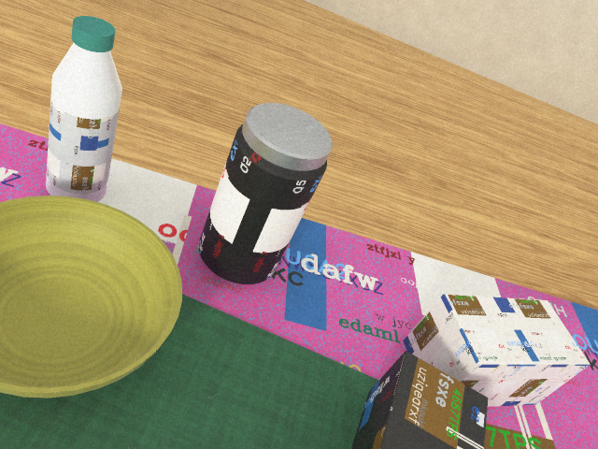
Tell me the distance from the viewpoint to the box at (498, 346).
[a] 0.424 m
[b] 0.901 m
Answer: a
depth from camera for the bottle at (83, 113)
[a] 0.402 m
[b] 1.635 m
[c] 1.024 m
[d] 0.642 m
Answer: a
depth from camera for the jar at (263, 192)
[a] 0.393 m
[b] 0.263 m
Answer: a
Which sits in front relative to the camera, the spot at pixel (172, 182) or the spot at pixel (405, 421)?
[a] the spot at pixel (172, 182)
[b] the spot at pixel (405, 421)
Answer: b
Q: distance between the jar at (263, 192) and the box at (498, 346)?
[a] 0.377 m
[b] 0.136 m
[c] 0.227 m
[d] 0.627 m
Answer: c
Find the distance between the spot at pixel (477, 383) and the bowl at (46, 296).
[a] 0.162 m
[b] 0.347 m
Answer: b
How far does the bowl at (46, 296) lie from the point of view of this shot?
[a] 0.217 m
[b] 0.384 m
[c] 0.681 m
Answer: b
